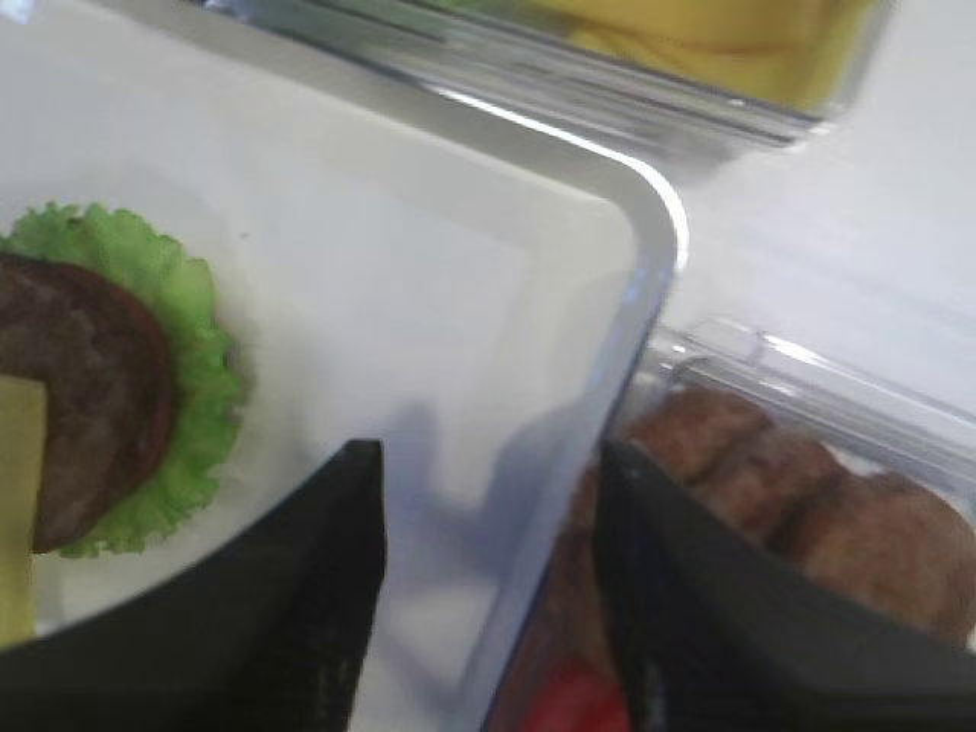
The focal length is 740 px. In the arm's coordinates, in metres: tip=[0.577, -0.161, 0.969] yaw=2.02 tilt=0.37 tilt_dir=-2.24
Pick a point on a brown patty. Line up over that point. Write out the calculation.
Brown patty: at (69, 336)
Going straight down, the gripper lands at: (554, 419)
Gap right in the picture ≈ -0.141 m
Gap up in the picture ≈ 0.029 m
Picture right, in the arm's axes = (cos(yaw), sin(yaw)) = (cos(2.02), sin(2.02)) = (-0.434, 0.901)
Picture up, in the arm's axes = (-sin(yaw), cos(yaw)) = (-0.901, -0.434)
Move = gap right · picture right + gap up · picture up = -0.141 · (-0.434, 0.901) + 0.029 · (-0.901, -0.434) = (0.035, -0.140) m
Goal = tip + move = (0.577, -0.161) + (0.035, -0.140) = (0.612, -0.301) m
Length of the move = √(0.035² + (-0.140)²) = 0.144 m
Lined up before moving (within 0.02 m)? 0.144 ≥ 0.02, so no
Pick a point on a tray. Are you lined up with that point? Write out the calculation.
Tray: at (443, 273)
Going straight down, the gripper lands at: (554, 419)
Gap right in the picture ≈ -0.038 m
Gap up in the picture ≈ 0.050 m
Picture right, in the arm's axes = (cos(yaw), sin(yaw)) = (cos(2.02), sin(2.02)) = (-0.434, 0.901)
Picture up, in the arm's axes = (-sin(yaw), cos(yaw)) = (-0.901, -0.434)
Move = gap right · picture right + gap up · picture up = -0.038 · (-0.434, 0.901) + 0.050 · (-0.901, -0.434) = (-0.029, -0.056) m
Goal = tip + move = (0.577, -0.161) + (-0.029, -0.056) = (0.548, -0.217) m
Length of the move = √((-0.029)² + (-0.056)²) = 0.063 m
Lined up (within 0.02 m)? 0.063 ≥ 0.02, so no
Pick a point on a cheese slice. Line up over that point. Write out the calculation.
Cheese slice: at (22, 397)
Going straight down, the gripper lands at: (554, 419)
Gap right in the picture ≈ -0.155 m
Gap up in the picture ≈ 0.012 m
Picture right, in the arm's axes = (cos(yaw), sin(yaw)) = (cos(2.02), sin(2.02)) = (-0.434, 0.901)
Picture up, in the arm's axes = (-sin(yaw), cos(yaw)) = (-0.901, -0.434)
Move = gap right · picture right + gap up · picture up = -0.155 · (-0.434, 0.901) + 0.012 · (-0.901, -0.434) = (0.056, -0.145) m
Goal = tip + move = (0.577, -0.161) + (0.056, -0.145) = (0.633, -0.306) m
Length of the move = √(0.056² + (-0.145)²) = 0.155 m
Lined up before moving (within 0.02 m)? 0.155 ≥ 0.02, so no
